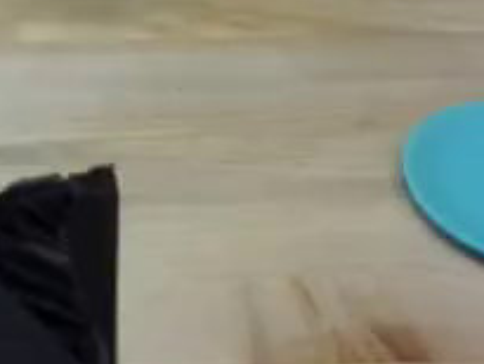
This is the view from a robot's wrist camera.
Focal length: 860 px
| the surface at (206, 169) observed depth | 17 in |
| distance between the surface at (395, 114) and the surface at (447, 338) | 6 in |
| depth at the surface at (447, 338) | 15 in |
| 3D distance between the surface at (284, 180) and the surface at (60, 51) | 6 in |
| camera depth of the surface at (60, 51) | 19 in |
